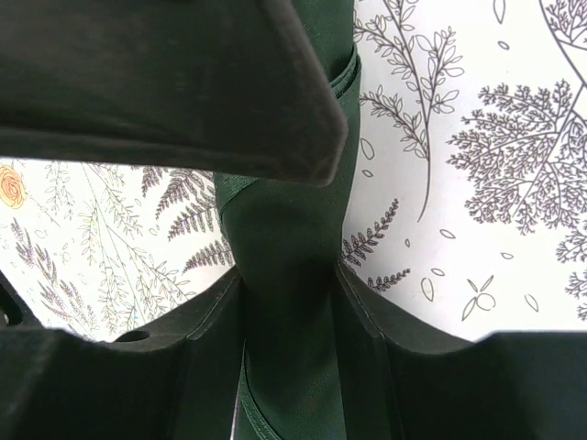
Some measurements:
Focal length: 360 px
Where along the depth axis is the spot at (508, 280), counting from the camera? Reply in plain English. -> About 13.0 centimetres.
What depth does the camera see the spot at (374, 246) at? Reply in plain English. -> It's roughly 14.5 centimetres from the lens.
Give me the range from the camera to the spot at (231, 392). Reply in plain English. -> Looks like 10.9 centimetres.
